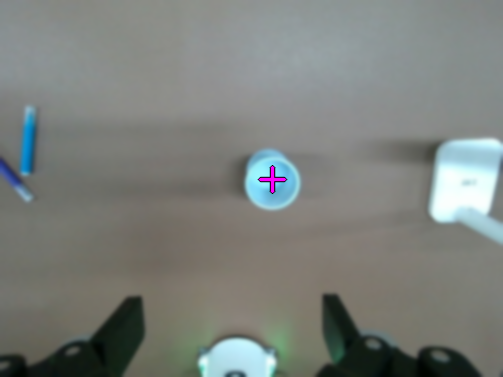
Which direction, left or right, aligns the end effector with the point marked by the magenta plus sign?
right

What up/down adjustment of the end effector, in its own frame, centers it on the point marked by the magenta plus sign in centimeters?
up by 3.0

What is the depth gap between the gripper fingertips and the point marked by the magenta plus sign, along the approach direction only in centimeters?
43.4

